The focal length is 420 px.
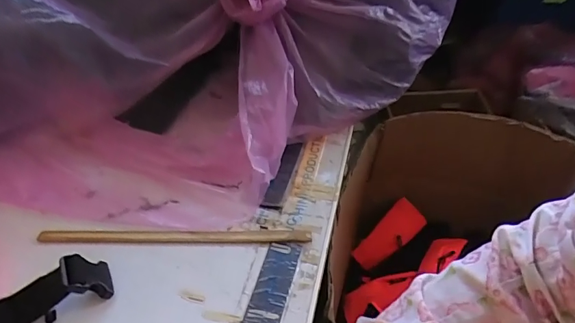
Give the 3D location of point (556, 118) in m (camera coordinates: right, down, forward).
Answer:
(0.771, -0.122, 1.214)

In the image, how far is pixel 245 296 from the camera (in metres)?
0.468

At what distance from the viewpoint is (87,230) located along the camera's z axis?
0.533 m

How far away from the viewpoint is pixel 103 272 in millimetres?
477

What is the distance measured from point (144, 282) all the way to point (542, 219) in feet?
1.319

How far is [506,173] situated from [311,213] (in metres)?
0.813

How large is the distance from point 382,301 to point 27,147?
843mm

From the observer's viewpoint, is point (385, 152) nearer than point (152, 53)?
No

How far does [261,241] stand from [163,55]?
0.283 metres

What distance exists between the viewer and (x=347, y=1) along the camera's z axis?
607mm

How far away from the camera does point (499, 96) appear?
1.447m

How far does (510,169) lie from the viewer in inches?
44.33

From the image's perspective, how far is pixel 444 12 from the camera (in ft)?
2.286

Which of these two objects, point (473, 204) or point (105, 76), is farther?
point (473, 204)

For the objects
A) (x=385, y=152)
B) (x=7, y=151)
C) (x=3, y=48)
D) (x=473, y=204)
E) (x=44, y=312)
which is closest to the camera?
(x=44, y=312)

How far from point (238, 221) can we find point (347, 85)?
0.250 m

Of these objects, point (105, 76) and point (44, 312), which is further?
point (105, 76)

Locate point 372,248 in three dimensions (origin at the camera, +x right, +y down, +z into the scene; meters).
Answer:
(0.243, 0.250, 1.217)

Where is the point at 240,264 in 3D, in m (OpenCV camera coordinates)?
(-0.055, 0.121, 0.497)

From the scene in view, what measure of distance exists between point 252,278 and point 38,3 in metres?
0.435

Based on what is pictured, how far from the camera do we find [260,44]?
1.923 ft

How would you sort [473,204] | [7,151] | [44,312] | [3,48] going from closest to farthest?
[44,312] < [3,48] < [7,151] < [473,204]

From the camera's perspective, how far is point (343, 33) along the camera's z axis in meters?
0.593
